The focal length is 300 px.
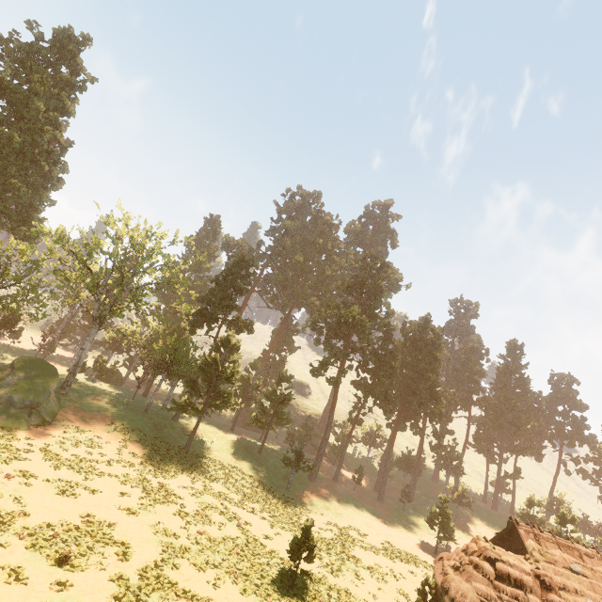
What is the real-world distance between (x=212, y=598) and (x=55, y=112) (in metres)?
51.7

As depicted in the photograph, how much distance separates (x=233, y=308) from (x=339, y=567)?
28148 mm

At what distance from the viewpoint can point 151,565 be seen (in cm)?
1530

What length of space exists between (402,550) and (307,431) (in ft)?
80.1

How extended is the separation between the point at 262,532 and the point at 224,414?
136 ft

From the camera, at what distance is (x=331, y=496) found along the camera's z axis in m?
38.5

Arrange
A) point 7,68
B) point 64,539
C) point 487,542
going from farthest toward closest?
point 7,68 > point 487,542 > point 64,539

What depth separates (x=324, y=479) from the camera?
141 feet

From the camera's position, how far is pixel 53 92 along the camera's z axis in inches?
1517

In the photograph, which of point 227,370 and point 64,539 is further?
point 227,370

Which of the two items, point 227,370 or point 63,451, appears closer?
point 63,451

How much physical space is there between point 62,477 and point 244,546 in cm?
1325

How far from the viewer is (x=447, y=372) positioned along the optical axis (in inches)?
2749

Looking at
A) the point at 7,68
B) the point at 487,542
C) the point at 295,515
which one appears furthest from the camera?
the point at 7,68

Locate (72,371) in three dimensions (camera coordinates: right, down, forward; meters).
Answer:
(-25.29, 7.77, 33.38)

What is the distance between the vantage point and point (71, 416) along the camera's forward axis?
99.6 ft

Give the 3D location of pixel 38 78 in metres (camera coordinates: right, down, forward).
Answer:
(-31.01, -26.24, 35.50)

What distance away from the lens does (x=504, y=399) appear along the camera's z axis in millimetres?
59188

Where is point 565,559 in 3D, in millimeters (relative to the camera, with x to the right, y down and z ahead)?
(19463, 18979, 22125)

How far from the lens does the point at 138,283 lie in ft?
128

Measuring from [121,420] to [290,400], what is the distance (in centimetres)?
1989

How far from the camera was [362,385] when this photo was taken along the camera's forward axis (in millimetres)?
46688

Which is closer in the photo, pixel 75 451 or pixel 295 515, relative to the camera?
pixel 75 451
